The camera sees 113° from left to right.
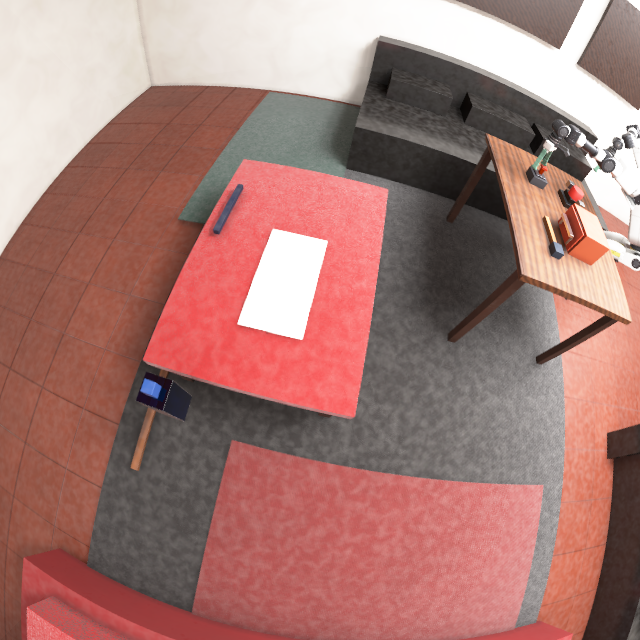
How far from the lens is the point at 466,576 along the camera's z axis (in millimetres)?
1194

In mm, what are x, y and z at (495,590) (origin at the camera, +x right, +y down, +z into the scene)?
(965, 1488, 1149)

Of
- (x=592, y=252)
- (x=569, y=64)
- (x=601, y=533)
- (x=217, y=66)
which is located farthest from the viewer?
(x=217, y=66)

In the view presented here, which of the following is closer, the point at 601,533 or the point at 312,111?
the point at 601,533

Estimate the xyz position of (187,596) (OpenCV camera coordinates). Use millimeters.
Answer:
(-629, 1314, 1048)

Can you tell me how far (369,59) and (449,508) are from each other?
11.884 ft

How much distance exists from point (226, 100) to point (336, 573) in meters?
3.921

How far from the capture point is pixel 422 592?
3.785 ft

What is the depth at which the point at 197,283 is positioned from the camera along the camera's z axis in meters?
1.309

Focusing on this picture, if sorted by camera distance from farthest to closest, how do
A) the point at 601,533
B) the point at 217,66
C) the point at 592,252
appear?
the point at 217,66 > the point at 601,533 > the point at 592,252

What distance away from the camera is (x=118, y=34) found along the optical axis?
1906 millimetres

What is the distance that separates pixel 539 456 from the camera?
1.523 meters

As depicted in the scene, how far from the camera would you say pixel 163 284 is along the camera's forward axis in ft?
5.748

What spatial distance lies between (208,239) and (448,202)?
6.130 ft

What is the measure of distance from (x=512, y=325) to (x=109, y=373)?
246.9cm

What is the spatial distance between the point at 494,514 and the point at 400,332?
1.176 m

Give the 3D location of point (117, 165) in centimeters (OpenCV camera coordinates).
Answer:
(-173.6, -132.4, 217.8)

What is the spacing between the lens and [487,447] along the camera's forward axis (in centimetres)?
153.0

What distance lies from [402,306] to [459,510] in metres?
1.188

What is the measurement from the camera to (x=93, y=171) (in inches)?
84.04

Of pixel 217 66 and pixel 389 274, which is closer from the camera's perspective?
pixel 389 274

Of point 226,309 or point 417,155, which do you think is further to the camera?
point 417,155

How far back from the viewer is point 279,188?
1.601 m
